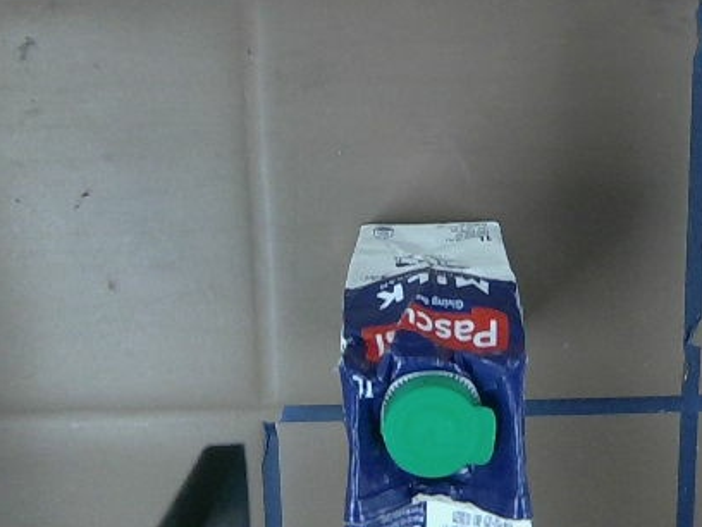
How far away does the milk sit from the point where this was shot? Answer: 24.5 cm
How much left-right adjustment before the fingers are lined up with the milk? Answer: left 1.1 cm
